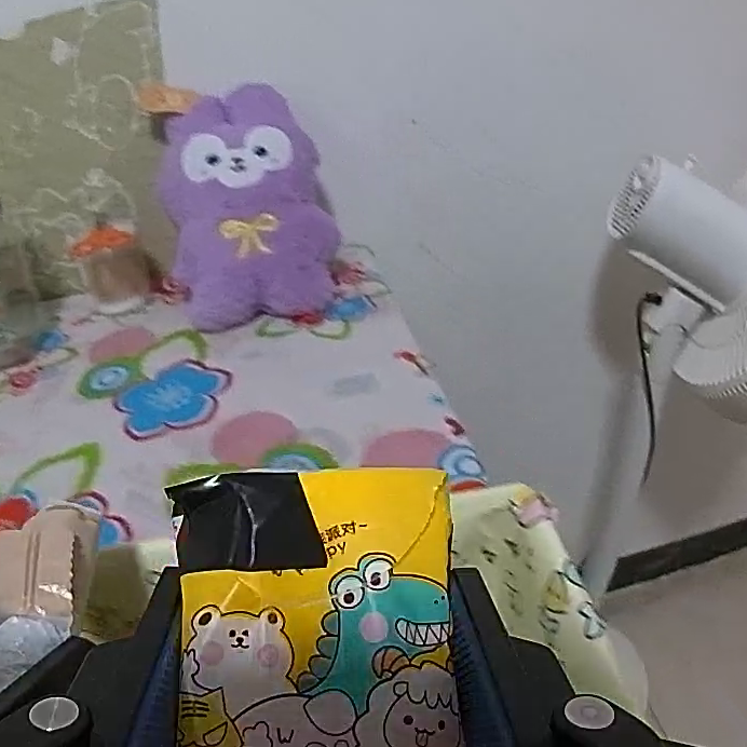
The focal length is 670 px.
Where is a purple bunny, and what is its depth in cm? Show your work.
Position in the image: (238, 177)
Edges: (173, 219), (318, 192)
Span in pixels = √((318 - 173)² + (219 - 192)²) = 147 px
Physical span ≈ 12.1 cm
Depth = focal length · physical span / span in pixels = 670 · 12.1 / 147 = 55.1 cm
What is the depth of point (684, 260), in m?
0.533
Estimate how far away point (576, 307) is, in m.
0.745
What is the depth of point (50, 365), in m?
0.519
